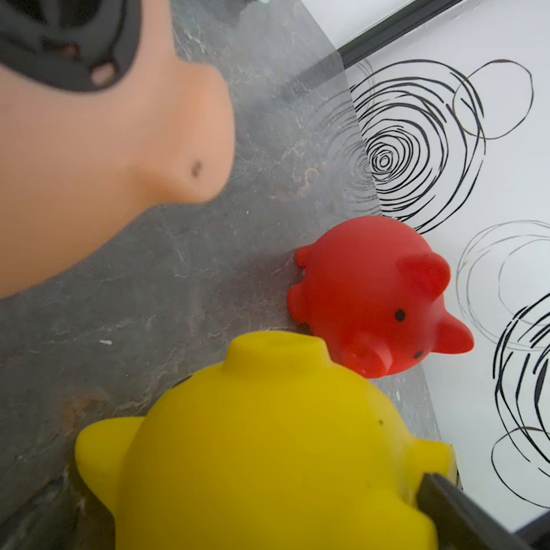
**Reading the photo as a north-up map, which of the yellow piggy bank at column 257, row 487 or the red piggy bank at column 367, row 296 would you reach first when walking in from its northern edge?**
The red piggy bank

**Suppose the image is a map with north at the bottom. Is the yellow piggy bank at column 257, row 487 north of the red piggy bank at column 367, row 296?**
Yes

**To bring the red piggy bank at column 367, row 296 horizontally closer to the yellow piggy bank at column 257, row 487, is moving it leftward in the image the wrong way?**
No

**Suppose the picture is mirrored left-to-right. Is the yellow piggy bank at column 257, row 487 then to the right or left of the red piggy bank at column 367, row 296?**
Right

